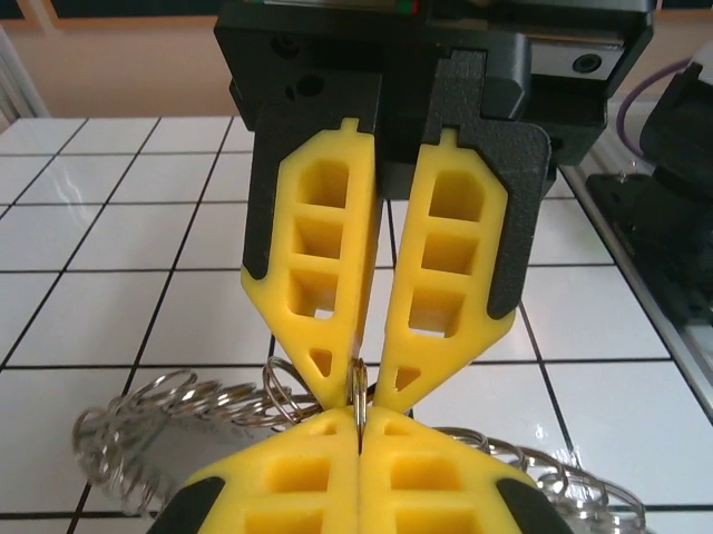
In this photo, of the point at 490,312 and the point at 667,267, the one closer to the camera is the point at 490,312.
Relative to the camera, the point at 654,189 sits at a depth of 37.8 cm.
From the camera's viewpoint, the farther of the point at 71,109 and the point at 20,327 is the point at 71,109.
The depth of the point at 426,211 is 9.2 cm.
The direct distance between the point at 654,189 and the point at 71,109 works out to 75.5 cm.
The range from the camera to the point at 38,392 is 31.1 cm.
